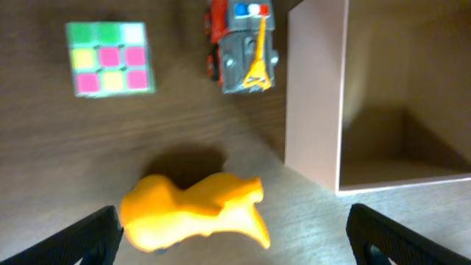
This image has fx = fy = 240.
What is the two-direction offset between the gripper axis and the pastel puzzle cube? I need it in cm. Roughly is fine.
left by 10 and up by 5
Is the fingertip distance to the orange toy animal shorter than 30 centimetres?
yes
Along the gripper's pointing direction, would the pastel puzzle cube lie beyond a 7 centimetres advance?
yes
